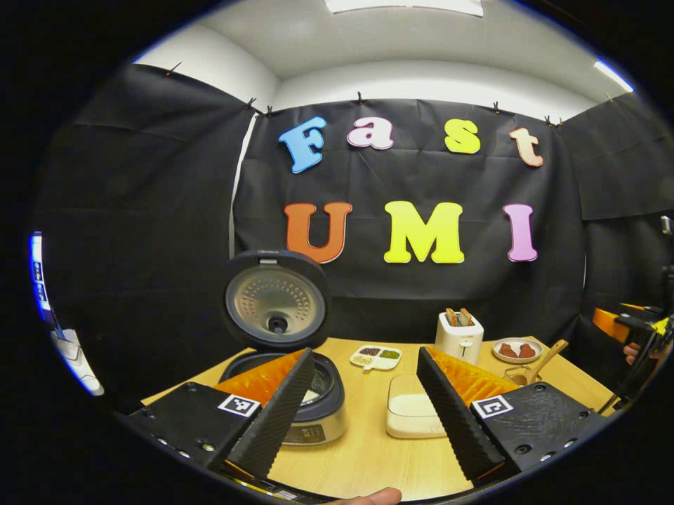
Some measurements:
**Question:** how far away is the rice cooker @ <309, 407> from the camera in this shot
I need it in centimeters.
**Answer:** 25.9

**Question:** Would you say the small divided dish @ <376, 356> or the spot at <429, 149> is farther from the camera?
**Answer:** spot at <429, 149>

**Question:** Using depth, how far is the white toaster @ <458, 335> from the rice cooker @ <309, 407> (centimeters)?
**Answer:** 40.9

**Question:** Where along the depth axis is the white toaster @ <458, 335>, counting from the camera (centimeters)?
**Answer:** 46.8

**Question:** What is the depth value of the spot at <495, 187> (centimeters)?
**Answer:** 73.0

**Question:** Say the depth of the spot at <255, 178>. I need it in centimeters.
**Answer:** 99.5

